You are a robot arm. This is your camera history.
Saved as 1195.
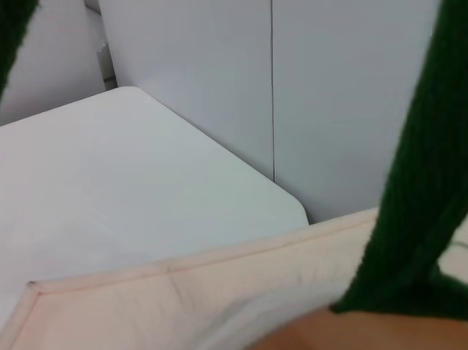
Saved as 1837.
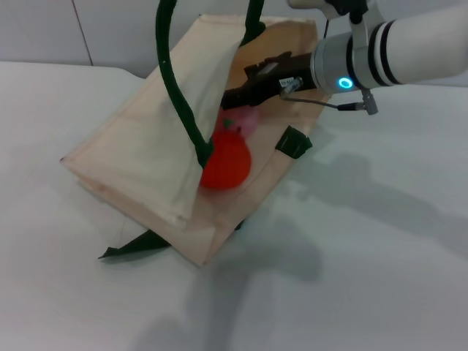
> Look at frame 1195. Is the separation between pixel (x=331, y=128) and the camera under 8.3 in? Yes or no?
No
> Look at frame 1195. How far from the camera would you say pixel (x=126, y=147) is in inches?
About 22.2 in
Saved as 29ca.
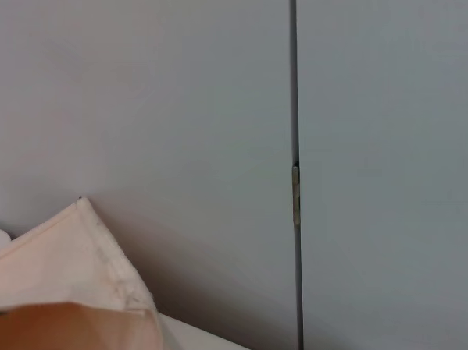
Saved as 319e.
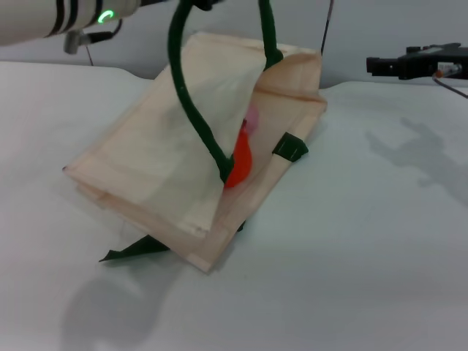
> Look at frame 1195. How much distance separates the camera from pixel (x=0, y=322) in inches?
About 14.5 in
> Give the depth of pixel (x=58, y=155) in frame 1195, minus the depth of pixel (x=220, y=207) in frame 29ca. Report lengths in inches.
8.6 in
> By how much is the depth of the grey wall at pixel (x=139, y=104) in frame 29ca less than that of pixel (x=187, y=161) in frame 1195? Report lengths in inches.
7.9 in
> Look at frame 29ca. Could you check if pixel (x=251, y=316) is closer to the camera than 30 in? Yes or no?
Yes
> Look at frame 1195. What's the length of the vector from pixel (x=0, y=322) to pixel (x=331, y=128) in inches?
About 11.9 in
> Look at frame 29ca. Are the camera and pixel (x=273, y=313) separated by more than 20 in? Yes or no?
No
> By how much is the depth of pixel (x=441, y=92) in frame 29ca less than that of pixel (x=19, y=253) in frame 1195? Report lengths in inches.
8.1 in
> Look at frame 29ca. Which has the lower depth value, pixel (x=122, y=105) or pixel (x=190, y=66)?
Pixel (x=190, y=66)
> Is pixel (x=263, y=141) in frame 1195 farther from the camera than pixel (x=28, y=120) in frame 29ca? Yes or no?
Yes
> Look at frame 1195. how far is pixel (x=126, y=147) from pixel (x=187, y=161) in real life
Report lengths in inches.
About 3.3 in
